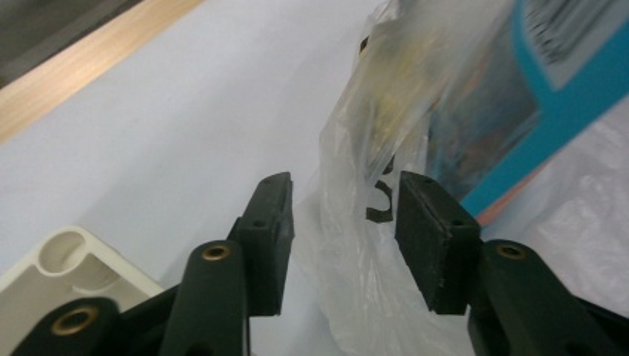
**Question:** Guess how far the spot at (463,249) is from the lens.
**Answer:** 72 millimeters

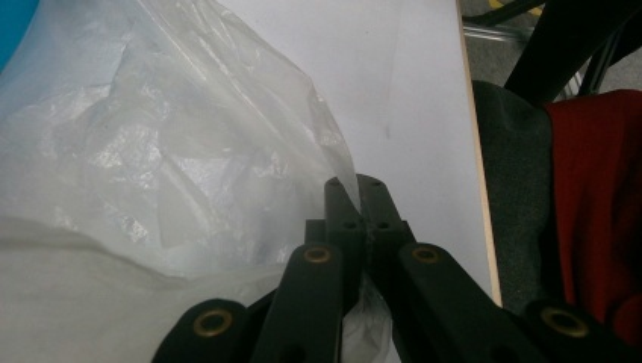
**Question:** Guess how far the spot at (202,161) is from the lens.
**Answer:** 100 millimeters

